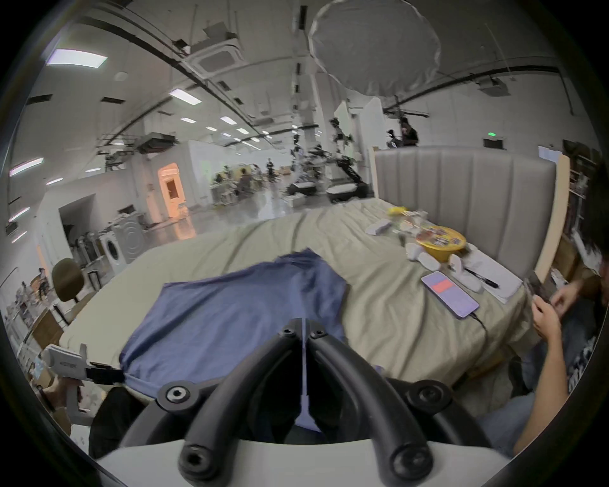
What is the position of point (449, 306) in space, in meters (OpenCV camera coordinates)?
(0.334, 0.144, 0.311)

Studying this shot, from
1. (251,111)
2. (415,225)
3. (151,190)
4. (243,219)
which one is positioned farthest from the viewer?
(251,111)

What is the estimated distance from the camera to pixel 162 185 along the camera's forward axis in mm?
5772

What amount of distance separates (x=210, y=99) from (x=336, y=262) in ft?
27.085

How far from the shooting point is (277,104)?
6.294 metres

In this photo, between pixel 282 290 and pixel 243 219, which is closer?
pixel 282 290

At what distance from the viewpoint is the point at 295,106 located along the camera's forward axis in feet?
20.097

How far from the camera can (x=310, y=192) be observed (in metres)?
4.097

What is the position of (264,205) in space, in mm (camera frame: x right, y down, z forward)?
(-1013, -946, 4378)

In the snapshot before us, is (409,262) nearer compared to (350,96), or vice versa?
(409,262)

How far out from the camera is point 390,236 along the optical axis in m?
0.673

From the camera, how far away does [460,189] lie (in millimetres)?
477

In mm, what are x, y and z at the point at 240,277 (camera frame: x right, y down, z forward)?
(-211, 113, 565)

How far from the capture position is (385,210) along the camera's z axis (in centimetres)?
94.6

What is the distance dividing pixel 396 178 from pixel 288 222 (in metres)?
0.677

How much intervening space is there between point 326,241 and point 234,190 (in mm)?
6271

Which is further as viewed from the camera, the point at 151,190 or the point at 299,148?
the point at 151,190

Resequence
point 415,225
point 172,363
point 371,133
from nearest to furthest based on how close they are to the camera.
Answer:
point 172,363, point 415,225, point 371,133

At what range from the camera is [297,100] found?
19.334ft

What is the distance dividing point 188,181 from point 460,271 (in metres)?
8.024

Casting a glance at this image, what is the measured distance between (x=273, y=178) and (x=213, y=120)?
3913 millimetres

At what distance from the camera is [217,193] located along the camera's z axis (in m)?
6.093

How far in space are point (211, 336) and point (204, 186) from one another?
25.137ft
